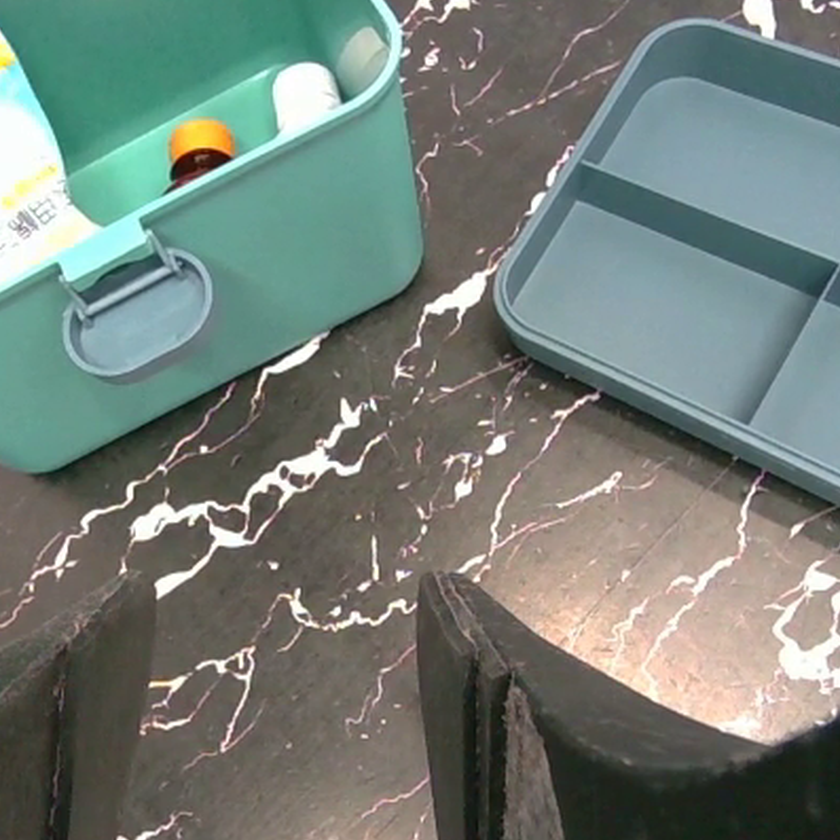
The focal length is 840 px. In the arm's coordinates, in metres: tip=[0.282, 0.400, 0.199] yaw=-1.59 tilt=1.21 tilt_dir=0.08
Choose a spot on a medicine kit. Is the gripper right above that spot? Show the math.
Medicine kit: pixel (286, 252)
Spot straight below the gripper: (411, 679)
Error right in the image ≈ -0.028 m
Error up in the image ≈ 0.136 m
Image right, in the arm's axes = (cos(yaw), sin(yaw)) = (cos(-1.59), sin(-1.59)) = (-0.019, -1.000)
Image up, in the arm's axes = (-sin(yaw), cos(yaw)) = (1.000, -0.019)
Move = error right * image right + error up * image up = -0.028 * (-0.019, -1.000) + 0.136 * (1.000, -0.019) = (0.137, 0.025) m
Target = tip + move = (0.282, 0.400) + (0.137, 0.025) = (0.419, 0.425) m
Length of the move = sqrt(0.137^2 + 0.025^2) = 0.139 m
Lined up (within 0.02 m)? 0.139 >= 0.02, so no
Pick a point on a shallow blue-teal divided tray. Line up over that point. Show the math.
Shallow blue-teal divided tray: pixel (752, 295)
Spot straight below the gripper: (411, 679)
Error right in the image ≈ 0.140 m
Error up in the image ≈ 0.143 m
Image right, in the arm's axes = (cos(yaw), sin(yaw)) = (cos(-1.59), sin(-1.59)) = (-0.019, -1.000)
Image up, in the arm's axes = (-sin(yaw), cos(yaw)) = (1.000, -0.019)
Move = error right * image right + error up * image up = 0.140 * (-0.019, -1.000) + 0.143 * (1.000, -0.019) = (0.140, -0.143) m
Target = tip + move = (0.282, 0.400) + (0.140, -0.143) = (0.422, 0.257) m
Length of the move = sqrt(0.140^2 + (-0.143)^2) = 0.200 m
Lined up already (within 0.02 m)? 0.200 >= 0.02, so no
